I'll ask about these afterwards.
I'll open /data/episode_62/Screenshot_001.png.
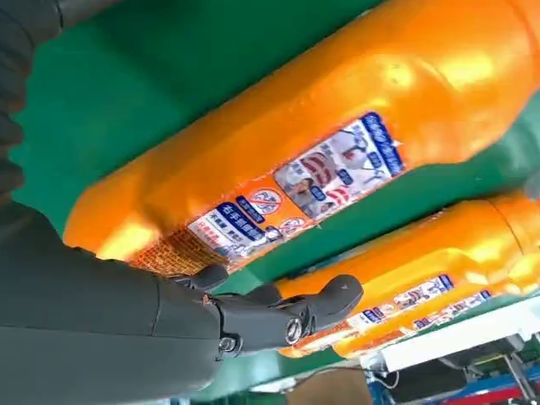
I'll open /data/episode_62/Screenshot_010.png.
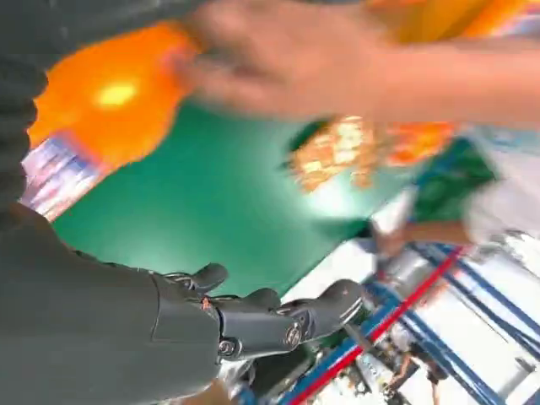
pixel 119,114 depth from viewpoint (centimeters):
22.0
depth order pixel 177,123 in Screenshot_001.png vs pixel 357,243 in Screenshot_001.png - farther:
pixel 357,243 in Screenshot_001.png
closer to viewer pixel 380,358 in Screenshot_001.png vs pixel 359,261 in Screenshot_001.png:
pixel 359,261 in Screenshot_001.png
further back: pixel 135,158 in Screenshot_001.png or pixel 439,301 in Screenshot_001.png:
pixel 439,301 in Screenshot_001.png
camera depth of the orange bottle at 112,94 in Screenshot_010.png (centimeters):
21.1
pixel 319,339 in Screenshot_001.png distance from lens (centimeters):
35.0
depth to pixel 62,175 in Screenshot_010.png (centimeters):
22.4
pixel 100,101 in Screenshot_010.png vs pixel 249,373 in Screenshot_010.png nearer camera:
pixel 100,101 in Screenshot_010.png
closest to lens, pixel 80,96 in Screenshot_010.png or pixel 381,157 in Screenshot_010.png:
pixel 80,96 in Screenshot_010.png
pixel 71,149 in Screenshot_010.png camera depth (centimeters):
21.7
